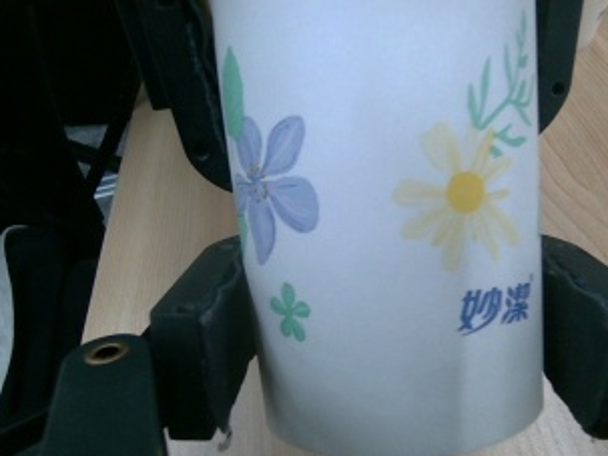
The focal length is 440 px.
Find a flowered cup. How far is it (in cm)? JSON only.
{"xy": [378, 91], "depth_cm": 5.6}
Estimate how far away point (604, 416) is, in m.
0.068
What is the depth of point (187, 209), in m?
0.248
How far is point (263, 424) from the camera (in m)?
0.170
